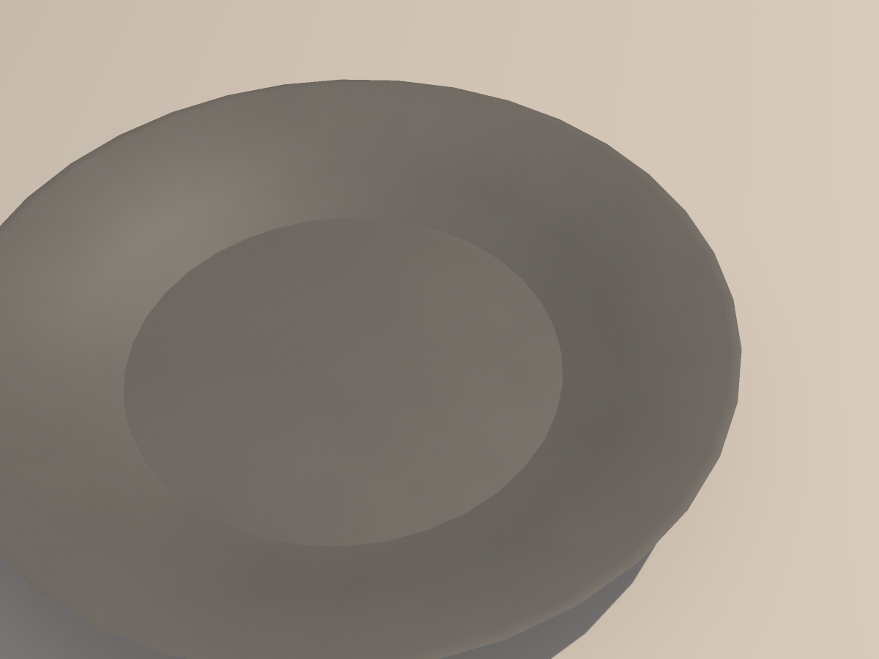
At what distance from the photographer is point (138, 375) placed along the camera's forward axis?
1.219 feet

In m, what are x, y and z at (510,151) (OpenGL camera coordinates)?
(0.023, 0.057, -0.419)

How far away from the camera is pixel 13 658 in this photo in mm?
315

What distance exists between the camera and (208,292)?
1.295 feet

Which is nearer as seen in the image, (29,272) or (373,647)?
(373,647)

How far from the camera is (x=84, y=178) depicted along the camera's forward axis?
0.404 metres

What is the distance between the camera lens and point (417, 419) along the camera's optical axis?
0.360 m

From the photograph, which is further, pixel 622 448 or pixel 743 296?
pixel 743 296

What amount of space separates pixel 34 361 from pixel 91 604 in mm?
91

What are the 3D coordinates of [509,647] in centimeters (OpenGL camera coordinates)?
(1.7, -7.7, -31.6)

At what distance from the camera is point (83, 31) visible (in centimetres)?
49.8

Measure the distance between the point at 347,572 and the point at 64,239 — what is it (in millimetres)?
144

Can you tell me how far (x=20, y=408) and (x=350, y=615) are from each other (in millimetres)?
112

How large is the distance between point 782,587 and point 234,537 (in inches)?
5.47

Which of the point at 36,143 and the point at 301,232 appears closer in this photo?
the point at 301,232

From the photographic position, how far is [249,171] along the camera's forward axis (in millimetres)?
421

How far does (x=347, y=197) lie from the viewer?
42.1 centimetres
